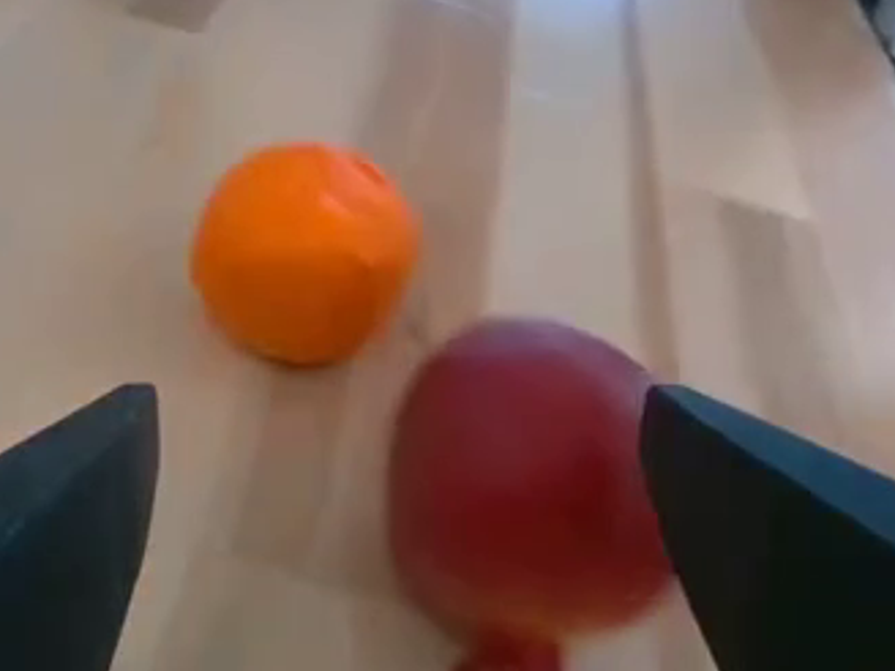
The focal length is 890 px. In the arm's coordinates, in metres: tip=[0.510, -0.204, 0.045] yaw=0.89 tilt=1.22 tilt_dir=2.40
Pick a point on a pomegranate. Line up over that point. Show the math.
Pomegranate: at (530, 473)
Going straight down, the gripper lands at: (347, 616)
Offset right in the picture ≈ 0.018 m
Offset up in the picture ≈ 0.002 m
Picture right, in the arm's axes = (cos(yaw), sin(yaw)) = (cos(0.89), sin(0.89)) = (0.629, 0.777)
Picture up, in the arm's axes = (-sin(yaw), cos(yaw)) = (-0.777, 0.629)
Move = offset right × picture right + offset up × picture up = 0.018 × (0.629, 0.777) + 0.002 × (-0.777, 0.629) = (0.010, 0.015) m
New position = tip + move = (0.510, -0.204) + (0.010, 0.015) = (0.520, -0.189) m
Distance to move = √(0.010² + 0.015²) = 0.018 m
Lined up already (within 0.02 m)? 0.018 < 0.02, so yes
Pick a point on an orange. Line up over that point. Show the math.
Orange: at (306, 255)
Going straight down, the gripper lands at: (347, 616)
Offset right in the picture ≈ -0.012 m
Offset up in the picture ≈ 0.050 m
Picture right, in the arm's axes = (cos(yaw), sin(yaw)) = (cos(0.89), sin(0.89)) = (0.629, 0.777)
Picture up, in the arm's axes = (-sin(yaw), cos(yaw)) = (-0.777, 0.629)
Move = offset right × picture right + offset up × picture up = -0.012 × (0.629, 0.777) + 0.050 × (-0.777, 0.629) = (-0.046, 0.022) m
New position = tip + move = (0.510, -0.204) + (-0.046, 0.022) = (0.464, -0.182) m
Distance to move = √((-0.046)² + 0.022²) = 0.051 m
Lined up already (within 0.02 m)? 0.051 ≥ 0.02, so no
